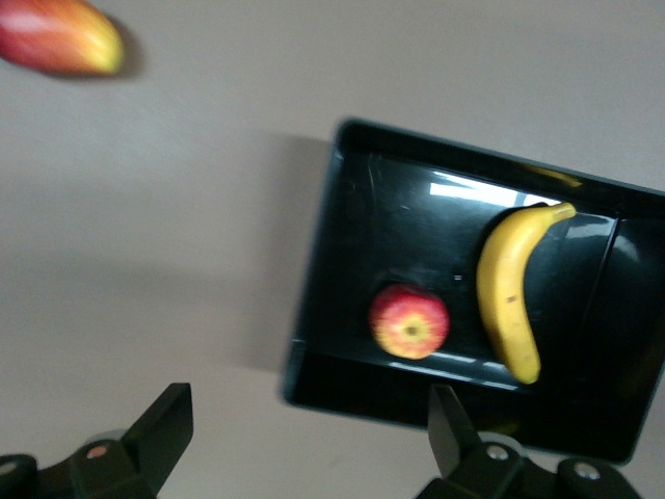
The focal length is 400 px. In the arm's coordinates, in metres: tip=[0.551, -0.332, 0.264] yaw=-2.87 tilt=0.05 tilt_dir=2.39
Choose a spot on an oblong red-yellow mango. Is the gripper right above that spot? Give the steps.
Oblong red-yellow mango: at (58, 36)
Going straight down, the gripper lands at: (319, 280)
Offset right in the image ≈ -0.212 m
Offset up in the image ≈ 0.222 m
Image right, in the arm's axes = (cos(yaw), sin(yaw)) = (cos(-2.87), sin(-2.87)) = (-0.963, -0.268)
Image up, in the arm's axes = (-sin(yaw), cos(yaw)) = (0.268, -0.963)
Move = offset right · image right + offset up · image up = -0.212 · (-0.963, -0.268) + 0.222 · (0.268, -0.963) = (0.264, -0.157) m
Target = tip + move = (0.551, -0.332) + (0.264, -0.157) = (0.815, -0.489) m
Length of the move = √(0.264² + (-0.157)²) = 0.307 m
Lined up (within 0.02 m)? 0.307 ≥ 0.02, so no
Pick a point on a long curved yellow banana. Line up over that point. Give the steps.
Long curved yellow banana: at (509, 292)
Going straight down, the gripper lands at: (319, 280)
Offset right in the image ≈ 0.186 m
Offset up in the image ≈ -0.008 m
Image right, in the arm's axes = (cos(yaw), sin(yaw)) = (cos(-2.87), sin(-2.87)) = (-0.963, -0.268)
Image up, in the arm's axes = (-sin(yaw), cos(yaw)) = (0.268, -0.963)
Move = offset right · image right + offset up · image up = 0.186 · (-0.963, -0.268) + (-0.008) · (0.268, -0.963) = (-0.181, -0.042) m
Target = tip + move = (0.551, -0.332) + (-0.181, -0.042) = (0.370, -0.374) m
Length of the move = √((-0.181)² + (-0.042)²) = 0.186 m
Lined up to begin with (within 0.02 m)? 0.186 ≥ 0.02, so no
